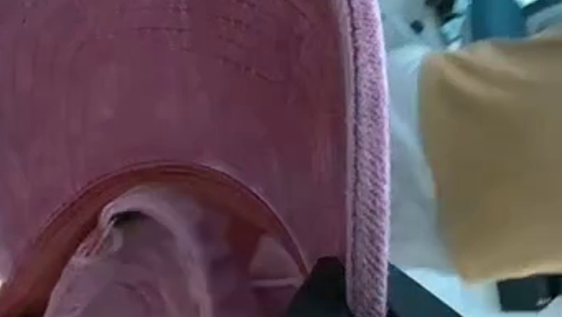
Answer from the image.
Depth comparison between the spot at pixel (61, 4) and the mustard shirt at pixel (546, 129): which is farther? The mustard shirt at pixel (546, 129).
How far from the spot at pixel (485, 144) is the mustard shirt at pixel (546, 129)? Roughly 8.3 cm.
Give me the range from the camera to the spot at pixel (46, 208). Roughly 17.3 cm.
Determine the distance from the spot at pixel (122, 243) to the spot at pixel (147, 164). Roughly 2.7 cm.
How far off is the spot at pixel (122, 243) from whoever took this picture? Roughly 17.4 cm.
Find the distance between the spot at pixel (485, 144) and the camera. Roughly 73.1 cm.
Going by depth from the camera, is the spot at pixel (147, 164) the nearer one relative to the spot at pixel (539, 106)? Yes.
